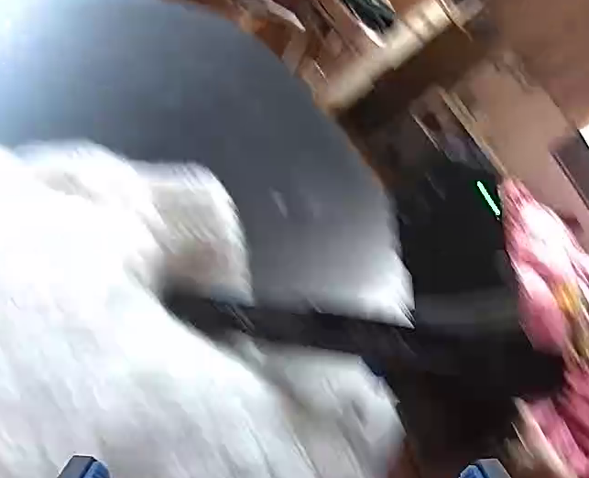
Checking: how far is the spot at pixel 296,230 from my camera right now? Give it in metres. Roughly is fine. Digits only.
0.5
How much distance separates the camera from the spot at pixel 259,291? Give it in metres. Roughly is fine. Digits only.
0.4
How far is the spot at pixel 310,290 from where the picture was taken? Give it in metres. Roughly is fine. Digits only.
0.5
